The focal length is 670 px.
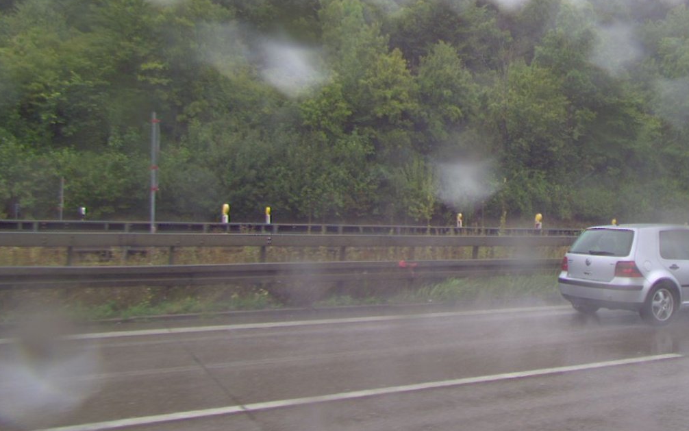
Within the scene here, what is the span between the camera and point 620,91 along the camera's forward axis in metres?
46.7

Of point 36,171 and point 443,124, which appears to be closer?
point 36,171

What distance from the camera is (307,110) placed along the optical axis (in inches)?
1522

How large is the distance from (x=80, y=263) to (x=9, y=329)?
121cm

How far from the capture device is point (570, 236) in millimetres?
8580

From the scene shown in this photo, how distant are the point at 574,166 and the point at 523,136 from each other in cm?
547

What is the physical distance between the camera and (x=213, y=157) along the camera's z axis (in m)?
34.6

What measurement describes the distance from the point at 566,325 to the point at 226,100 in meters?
35.9

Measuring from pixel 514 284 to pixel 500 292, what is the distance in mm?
212

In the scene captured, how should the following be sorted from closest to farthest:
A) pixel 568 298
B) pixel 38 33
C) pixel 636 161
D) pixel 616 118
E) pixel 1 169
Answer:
pixel 568 298 → pixel 1 169 → pixel 38 33 → pixel 616 118 → pixel 636 161

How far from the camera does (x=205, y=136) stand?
3639 centimetres

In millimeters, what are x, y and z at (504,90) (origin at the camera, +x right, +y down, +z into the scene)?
(11909, -8934, 48935)

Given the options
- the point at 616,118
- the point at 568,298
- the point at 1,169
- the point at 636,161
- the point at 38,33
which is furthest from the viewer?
the point at 636,161

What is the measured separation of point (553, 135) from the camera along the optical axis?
47.2 m

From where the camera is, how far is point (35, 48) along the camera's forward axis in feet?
114

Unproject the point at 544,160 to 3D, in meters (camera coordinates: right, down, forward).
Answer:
(13.85, -3.64, 45.27)

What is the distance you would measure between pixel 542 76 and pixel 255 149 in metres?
21.6

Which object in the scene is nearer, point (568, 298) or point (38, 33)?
point (568, 298)

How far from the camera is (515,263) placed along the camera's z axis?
866 cm

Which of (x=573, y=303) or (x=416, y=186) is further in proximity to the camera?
(x=416, y=186)

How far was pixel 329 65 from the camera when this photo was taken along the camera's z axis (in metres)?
38.0

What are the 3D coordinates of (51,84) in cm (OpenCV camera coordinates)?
(-1306, -570, 3294)

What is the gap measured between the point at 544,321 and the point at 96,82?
32314 mm
